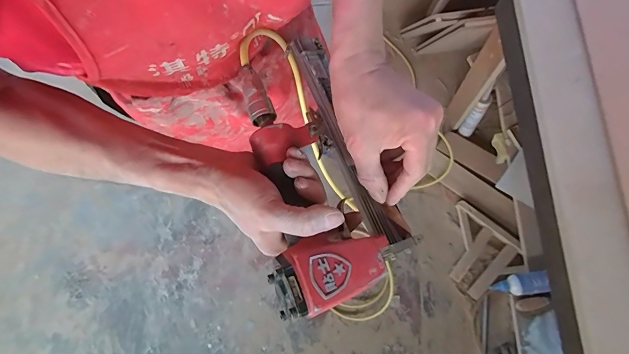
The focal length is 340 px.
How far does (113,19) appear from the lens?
0.236m

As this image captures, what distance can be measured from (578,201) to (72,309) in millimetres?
1597

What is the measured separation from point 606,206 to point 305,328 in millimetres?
969

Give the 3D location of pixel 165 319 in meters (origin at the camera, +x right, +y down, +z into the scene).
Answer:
(-0.538, 0.514, 1.244)

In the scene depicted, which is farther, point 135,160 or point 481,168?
point 481,168

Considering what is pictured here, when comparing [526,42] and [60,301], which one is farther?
[60,301]

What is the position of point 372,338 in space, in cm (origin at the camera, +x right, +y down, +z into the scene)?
(19.0, 53.4, 113.3)

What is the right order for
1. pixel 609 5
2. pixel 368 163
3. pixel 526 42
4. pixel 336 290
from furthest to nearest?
pixel 526 42 → pixel 609 5 → pixel 368 163 → pixel 336 290

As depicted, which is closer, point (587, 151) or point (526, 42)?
point (587, 151)

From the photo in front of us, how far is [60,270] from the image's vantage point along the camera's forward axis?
1.344 m

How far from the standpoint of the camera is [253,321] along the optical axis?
3.940 ft

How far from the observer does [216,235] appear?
1.286m

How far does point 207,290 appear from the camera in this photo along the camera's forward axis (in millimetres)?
1245

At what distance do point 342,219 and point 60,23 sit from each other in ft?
0.763

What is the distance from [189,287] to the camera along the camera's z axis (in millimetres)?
1255

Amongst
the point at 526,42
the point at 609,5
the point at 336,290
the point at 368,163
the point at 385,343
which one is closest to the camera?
the point at 336,290

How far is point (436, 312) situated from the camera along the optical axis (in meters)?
1.120

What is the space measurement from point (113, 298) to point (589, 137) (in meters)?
1.480

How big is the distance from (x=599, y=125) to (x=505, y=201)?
0.725 metres

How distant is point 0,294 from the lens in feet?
4.529

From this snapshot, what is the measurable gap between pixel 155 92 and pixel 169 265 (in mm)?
1023

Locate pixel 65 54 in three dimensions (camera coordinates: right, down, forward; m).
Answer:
(-0.174, -0.086, 0.240)

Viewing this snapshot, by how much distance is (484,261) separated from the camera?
1.115 m
